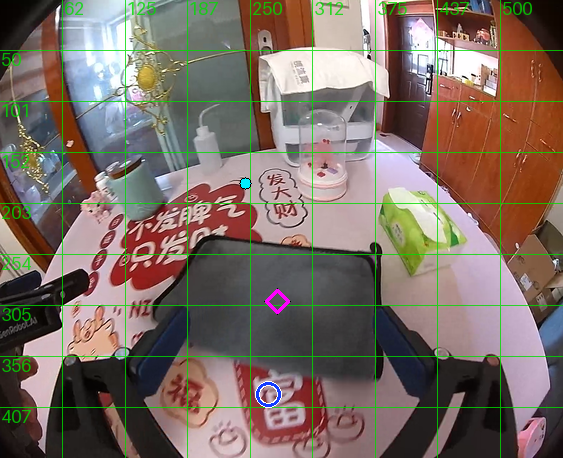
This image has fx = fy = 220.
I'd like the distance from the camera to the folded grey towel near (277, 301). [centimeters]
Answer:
Approximately 27.7 cm
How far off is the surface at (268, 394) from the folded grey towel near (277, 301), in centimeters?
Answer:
Approximately 12.3 cm
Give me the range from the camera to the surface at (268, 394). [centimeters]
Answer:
Approximately 19.3 cm
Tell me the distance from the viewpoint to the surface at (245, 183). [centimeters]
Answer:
Approximately 51.3 cm
